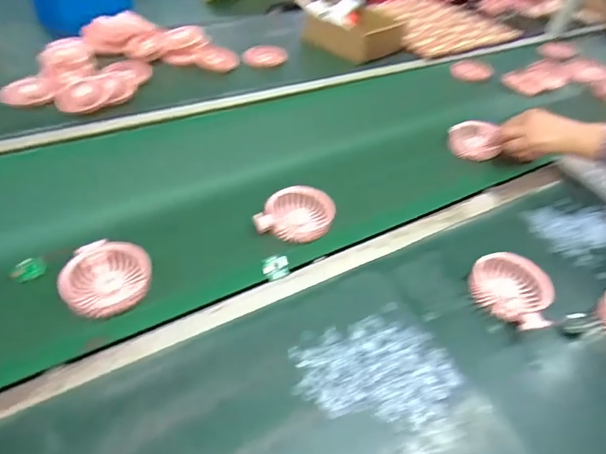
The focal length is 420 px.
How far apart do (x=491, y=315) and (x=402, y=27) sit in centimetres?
80.6

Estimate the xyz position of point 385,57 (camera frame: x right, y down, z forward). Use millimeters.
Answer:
(197, -405, 1008)

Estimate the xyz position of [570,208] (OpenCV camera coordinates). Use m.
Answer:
(0.431, -0.029, 0.682)

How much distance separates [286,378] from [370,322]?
11.7 centimetres

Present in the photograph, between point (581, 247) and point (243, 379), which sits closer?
point (243, 379)

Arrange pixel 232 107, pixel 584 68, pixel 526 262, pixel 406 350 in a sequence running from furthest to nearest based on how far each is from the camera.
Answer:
pixel 584 68
pixel 232 107
pixel 526 262
pixel 406 350

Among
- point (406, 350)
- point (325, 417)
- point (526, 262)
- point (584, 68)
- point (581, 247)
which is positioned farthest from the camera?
point (584, 68)

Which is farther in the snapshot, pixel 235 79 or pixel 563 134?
pixel 235 79

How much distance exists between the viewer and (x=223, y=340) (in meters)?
0.450

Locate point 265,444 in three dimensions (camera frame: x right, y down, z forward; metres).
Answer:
(-0.037, 0.211, 0.410)

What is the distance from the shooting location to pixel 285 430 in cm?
41.7

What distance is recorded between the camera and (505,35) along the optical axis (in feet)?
3.977

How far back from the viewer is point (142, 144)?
78.5 cm

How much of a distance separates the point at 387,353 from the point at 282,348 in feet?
0.383

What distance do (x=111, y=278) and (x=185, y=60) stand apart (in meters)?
0.591

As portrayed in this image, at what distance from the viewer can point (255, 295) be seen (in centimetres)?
51.1

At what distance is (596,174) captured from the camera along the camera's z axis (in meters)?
0.690

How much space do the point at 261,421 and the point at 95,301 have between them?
225mm

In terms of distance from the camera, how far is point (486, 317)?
0.522 metres

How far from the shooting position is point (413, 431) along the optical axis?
41.5 cm

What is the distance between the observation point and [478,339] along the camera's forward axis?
49.3cm

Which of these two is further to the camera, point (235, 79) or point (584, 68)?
point (584, 68)

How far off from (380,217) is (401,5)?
71.6 cm
